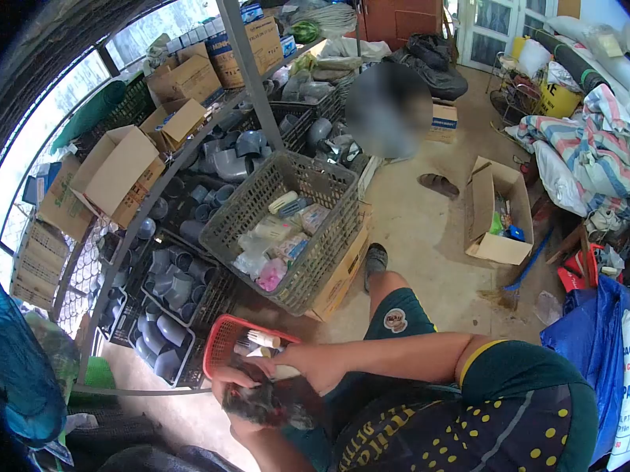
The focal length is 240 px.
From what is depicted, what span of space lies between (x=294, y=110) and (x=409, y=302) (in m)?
1.273

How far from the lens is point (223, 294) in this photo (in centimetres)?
105.4

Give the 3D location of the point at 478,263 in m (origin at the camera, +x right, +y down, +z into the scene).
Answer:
(0.845, 0.141, 1.043)

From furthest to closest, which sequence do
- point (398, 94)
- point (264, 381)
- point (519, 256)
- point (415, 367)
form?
1. point (398, 94)
2. point (519, 256)
3. point (415, 367)
4. point (264, 381)

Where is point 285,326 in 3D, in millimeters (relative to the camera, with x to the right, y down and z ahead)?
(-155, 460, 1174)

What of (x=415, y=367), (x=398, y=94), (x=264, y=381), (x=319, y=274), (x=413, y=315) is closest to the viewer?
(x=264, y=381)

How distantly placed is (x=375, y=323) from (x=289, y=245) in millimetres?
416

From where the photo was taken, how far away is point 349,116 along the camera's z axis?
57.70 inches

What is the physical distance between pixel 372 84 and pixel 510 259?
1490mm

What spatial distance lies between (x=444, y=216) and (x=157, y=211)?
63.98 inches

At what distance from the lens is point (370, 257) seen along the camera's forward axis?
1.161 metres

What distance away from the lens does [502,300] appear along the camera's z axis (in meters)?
0.933

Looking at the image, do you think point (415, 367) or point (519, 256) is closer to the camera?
point (415, 367)

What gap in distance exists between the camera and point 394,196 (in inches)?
53.10

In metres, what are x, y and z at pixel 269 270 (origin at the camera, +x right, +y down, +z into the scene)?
(-0.147, 0.112, 0.777)

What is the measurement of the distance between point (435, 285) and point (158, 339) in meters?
1.363

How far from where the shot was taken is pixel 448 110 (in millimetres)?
1378

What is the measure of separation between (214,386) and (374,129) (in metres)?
1.585

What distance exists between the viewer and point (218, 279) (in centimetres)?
99.9

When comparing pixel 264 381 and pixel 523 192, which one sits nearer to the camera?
pixel 264 381

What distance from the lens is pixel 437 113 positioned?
1421 mm

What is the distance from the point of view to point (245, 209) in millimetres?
851

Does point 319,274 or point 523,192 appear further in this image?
point 523,192
